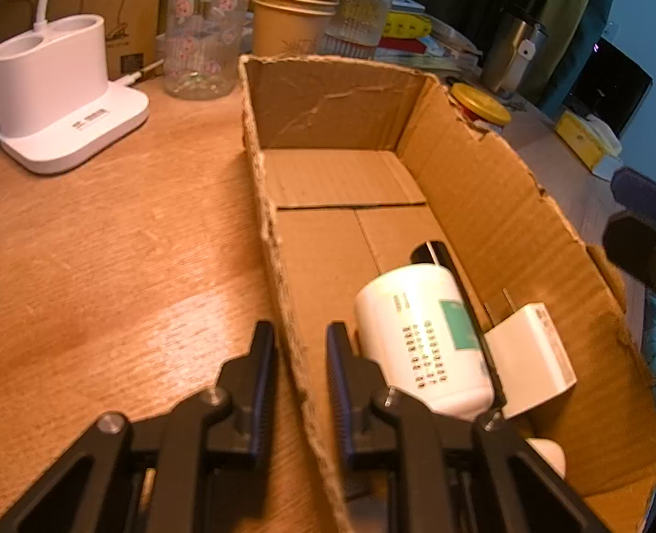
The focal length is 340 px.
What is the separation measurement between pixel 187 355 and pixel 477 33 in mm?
1283

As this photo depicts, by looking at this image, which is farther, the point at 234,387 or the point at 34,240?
the point at 34,240

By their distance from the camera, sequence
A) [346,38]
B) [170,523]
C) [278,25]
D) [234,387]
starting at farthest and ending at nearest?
[346,38] > [278,25] > [234,387] > [170,523]

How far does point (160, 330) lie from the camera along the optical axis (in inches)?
4.85

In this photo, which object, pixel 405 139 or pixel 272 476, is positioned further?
pixel 405 139

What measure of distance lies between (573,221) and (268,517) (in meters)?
0.372

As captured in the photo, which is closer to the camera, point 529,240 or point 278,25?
point 529,240

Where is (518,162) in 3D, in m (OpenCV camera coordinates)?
(0.097, -0.050, 0.145)

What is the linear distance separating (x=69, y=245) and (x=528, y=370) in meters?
0.217

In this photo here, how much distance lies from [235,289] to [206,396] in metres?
0.075

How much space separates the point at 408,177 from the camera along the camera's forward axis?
0.221m

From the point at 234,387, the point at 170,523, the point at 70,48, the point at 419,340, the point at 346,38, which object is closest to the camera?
the point at 170,523

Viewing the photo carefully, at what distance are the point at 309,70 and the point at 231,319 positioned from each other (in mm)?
142

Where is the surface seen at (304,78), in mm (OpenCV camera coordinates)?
(-12, -108, 174)

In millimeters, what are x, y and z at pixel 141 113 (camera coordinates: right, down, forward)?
(-125, -103, 187)

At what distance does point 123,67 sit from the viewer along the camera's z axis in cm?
21.3

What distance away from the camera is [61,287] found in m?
0.116

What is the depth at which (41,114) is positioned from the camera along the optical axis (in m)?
0.141

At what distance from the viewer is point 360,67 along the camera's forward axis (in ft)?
0.583

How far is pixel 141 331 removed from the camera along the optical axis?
12.0cm

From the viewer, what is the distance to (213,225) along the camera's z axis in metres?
0.162

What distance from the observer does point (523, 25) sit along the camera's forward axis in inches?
14.66

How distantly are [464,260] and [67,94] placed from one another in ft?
0.904
